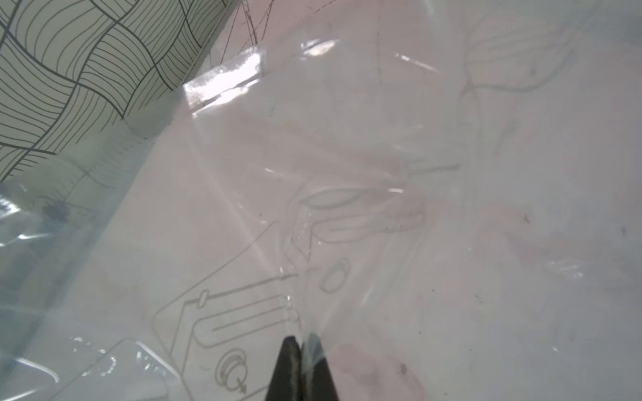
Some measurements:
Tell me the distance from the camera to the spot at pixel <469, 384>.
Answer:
21.2 cm
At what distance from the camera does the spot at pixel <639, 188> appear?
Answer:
22.7 cm
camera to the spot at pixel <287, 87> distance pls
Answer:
27.0 cm
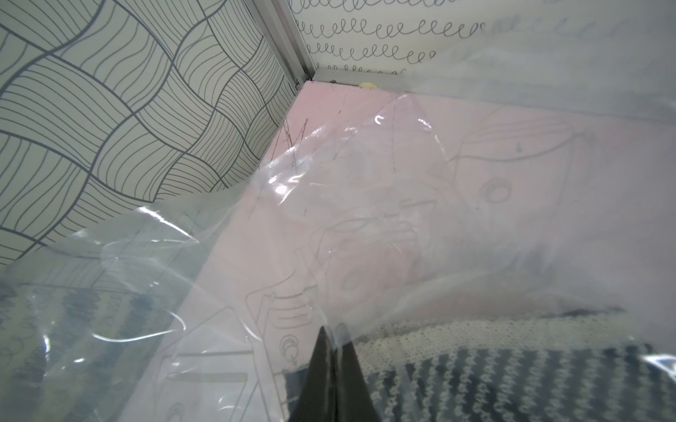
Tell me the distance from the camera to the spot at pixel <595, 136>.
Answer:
18.7 cm
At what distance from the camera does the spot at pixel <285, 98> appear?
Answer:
35.9 cm
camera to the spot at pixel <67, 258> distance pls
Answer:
19.9 cm
